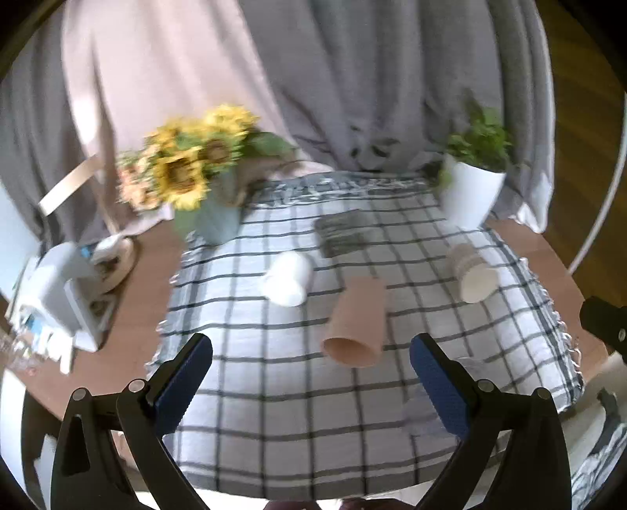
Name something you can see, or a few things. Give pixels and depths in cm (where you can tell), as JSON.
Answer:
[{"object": "sunflower vase", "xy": [196, 177], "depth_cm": 29.7}, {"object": "white potted plant", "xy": [474, 184], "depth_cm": 37.0}, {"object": "tan paper cup", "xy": [357, 326], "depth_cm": 26.1}, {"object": "checked cloth", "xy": [274, 392], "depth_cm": 27.7}, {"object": "beige sleeved cup", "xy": [472, 273], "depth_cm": 30.1}, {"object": "clear plastic cup", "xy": [423, 414]}]

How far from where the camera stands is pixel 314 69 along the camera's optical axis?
0.35 meters

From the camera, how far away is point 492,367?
25.2 centimetres

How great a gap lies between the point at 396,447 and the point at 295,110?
65.6cm

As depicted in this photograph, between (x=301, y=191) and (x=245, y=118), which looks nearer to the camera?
(x=245, y=118)

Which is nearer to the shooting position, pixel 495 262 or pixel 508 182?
pixel 495 262

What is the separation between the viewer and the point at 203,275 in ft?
1.42

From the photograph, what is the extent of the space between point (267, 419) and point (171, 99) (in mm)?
608

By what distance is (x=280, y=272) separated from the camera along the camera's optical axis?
0.33 m

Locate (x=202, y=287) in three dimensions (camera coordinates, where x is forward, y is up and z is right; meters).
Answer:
(0.409, -0.038, -0.199)

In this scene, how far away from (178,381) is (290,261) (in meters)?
0.28

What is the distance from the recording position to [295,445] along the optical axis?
0.23 metres

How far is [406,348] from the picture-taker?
299 millimetres

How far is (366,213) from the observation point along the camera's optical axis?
51.5 centimetres

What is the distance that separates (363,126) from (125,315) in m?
0.66

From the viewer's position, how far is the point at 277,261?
35.4 cm

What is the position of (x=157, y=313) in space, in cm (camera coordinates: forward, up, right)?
(38.2, -8.8, -28.8)
